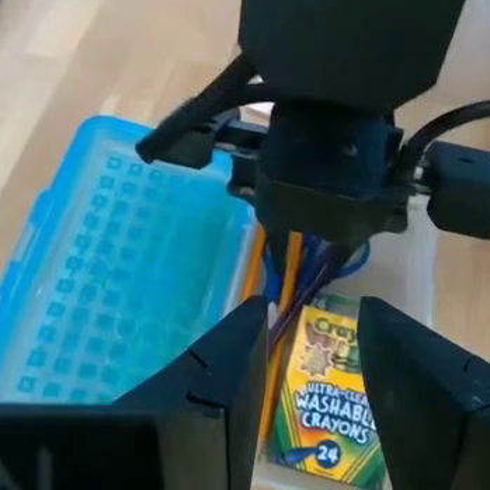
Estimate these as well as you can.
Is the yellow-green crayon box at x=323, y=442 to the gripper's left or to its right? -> Right
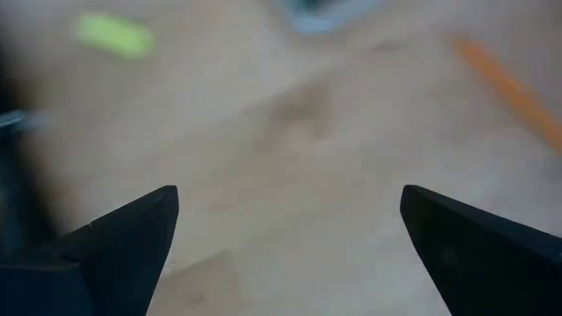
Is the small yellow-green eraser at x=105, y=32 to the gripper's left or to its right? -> Left
